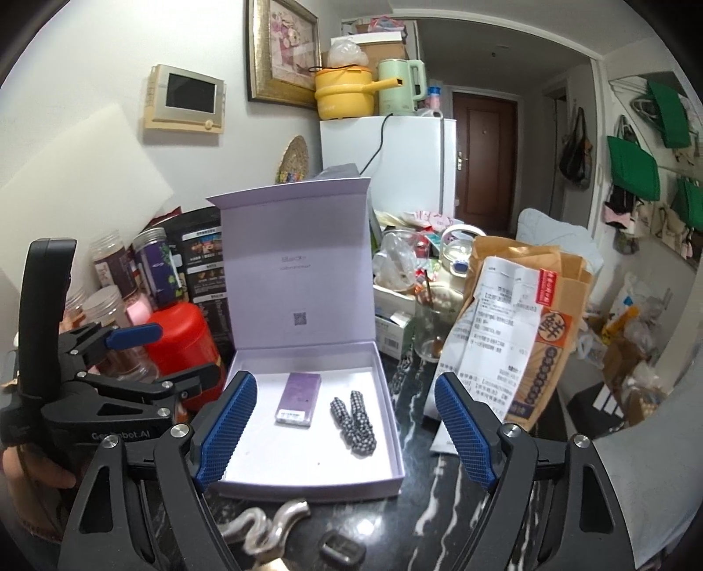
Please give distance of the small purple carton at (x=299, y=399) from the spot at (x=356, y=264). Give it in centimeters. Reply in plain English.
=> They're about 21.1 cm apart.
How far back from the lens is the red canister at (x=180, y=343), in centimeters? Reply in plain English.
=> The camera is 30.1 cm from the red canister at (x=180, y=343).
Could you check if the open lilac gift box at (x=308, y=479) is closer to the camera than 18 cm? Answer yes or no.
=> No
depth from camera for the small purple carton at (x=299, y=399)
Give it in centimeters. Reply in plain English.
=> Its depth is about 36.7 cm.
